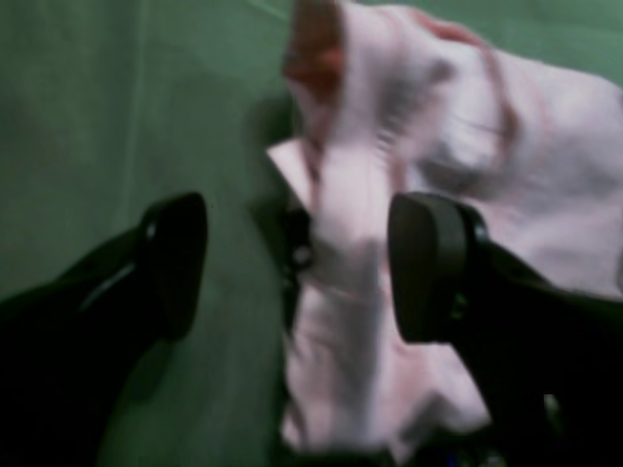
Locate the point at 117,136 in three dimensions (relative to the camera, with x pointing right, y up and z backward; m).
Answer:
(-0.075, 0.037, -0.134)

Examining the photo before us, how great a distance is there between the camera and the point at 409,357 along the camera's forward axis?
160 mm

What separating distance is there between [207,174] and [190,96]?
0.112 ft

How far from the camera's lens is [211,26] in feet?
0.521

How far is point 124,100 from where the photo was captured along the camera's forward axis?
13.7cm

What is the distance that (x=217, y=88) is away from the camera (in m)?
0.156

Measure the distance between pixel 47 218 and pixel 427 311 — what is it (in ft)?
0.418

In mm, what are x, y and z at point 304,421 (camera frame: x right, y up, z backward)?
(-3, -78, -145)

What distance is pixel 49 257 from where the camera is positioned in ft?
0.390

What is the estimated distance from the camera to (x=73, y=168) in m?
0.126

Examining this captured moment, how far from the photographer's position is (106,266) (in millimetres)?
70

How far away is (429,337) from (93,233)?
118 mm

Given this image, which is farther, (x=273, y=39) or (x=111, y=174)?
(x=273, y=39)

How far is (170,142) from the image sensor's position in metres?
0.144

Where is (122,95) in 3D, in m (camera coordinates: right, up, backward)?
(-0.075, 0.054, -0.137)

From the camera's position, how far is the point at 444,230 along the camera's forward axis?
0.080 m

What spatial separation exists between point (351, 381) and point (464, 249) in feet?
0.297

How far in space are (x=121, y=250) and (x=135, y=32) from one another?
11.4 centimetres

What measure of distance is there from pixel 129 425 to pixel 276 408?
0.058m

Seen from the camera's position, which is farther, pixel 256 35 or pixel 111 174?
pixel 256 35
